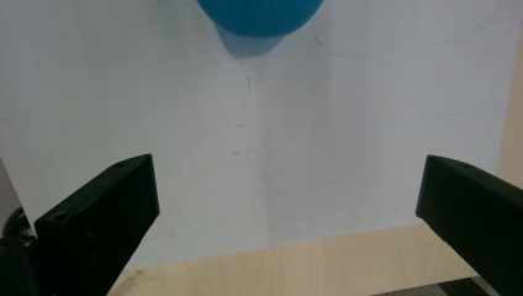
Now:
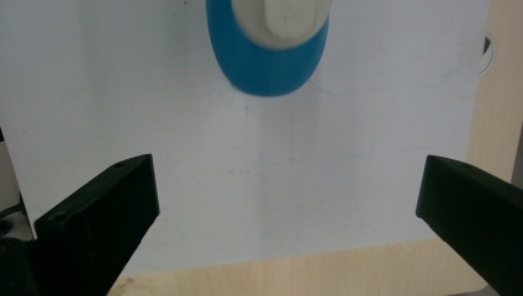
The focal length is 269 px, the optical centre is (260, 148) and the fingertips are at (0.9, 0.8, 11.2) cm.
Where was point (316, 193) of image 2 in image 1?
[331, 171]
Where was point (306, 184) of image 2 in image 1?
[320, 162]
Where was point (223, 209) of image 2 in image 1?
[230, 193]
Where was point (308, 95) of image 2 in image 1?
[318, 59]
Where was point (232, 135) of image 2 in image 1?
[234, 110]
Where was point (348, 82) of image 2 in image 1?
[363, 40]
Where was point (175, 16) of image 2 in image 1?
out of view
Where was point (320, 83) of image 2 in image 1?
[330, 43]
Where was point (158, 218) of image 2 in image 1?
[159, 218]
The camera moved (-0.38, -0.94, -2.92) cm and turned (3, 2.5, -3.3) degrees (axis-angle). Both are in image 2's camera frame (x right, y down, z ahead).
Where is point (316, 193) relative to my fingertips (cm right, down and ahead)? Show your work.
In image 1: (331, 171)
Lens distortion: small
Without the rotation = (331, 171) rotated by (-3, -2.5, 3.3) degrees = (317, 189)
Parallax in y = 189 - 193 = -4 px, too small to triangulate
Depth by eye ~ 30.9 cm
Right of the camera = (x - centre x) * depth / focal length = (316 - 260) * 30.9 / 269 = 6.4 cm
Down from the camera = (y - centre y) * depth / focal length = (193 - 148) * 30.9 / 269 = 5.2 cm
From the fingertips = (right, down, depth) - fingertips = (6.4, 5.2, 30.9) - (0.9, 0.8, 11.2) = (5.5, 4.4, 19.7) cm
Between the fingers? no
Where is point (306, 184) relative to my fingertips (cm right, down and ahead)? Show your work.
In image 1: (320, 162)
Lens distortion: small
Without the rotation = (320, 162) rotated by (-3, -2.5, 3.3) degrees = (307, 179)
Parallax in y = 179 - 184 = -5 px, too small to triangulate
Depth by eye ~ 30.4 cm
Right of the camera = (x - centre x) * depth / focal length = (306 - 260) * 30.4 / 269 = 5.2 cm
Down from the camera = (y - centre y) * depth / focal length = (184 - 148) * 30.4 / 269 = 4.1 cm
From the fingertips = (right, down, depth) - fingertips = (5.2, 4.1, 30.4) - (0.9, 0.8, 11.2) = (4.3, 3.3, 19.2) cm
Between the fingers? no
